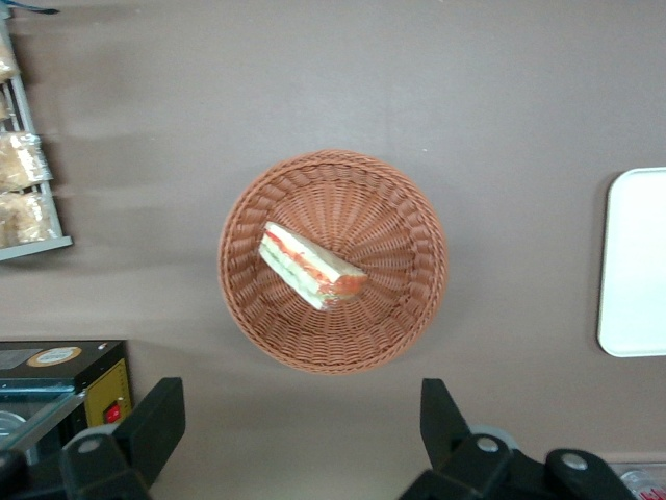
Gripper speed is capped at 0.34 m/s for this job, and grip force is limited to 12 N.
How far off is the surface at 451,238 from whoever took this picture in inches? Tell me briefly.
22.1 inches.
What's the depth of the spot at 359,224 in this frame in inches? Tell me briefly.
I'd say 21.4 inches.
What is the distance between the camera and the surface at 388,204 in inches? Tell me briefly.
21.2 inches.
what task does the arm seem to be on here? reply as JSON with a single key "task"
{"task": "moving a sandwich into or out of a wicker basket"}
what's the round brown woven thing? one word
basket
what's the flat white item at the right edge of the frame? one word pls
tray
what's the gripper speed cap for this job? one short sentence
The gripper speed is capped at 0.34 m/s.
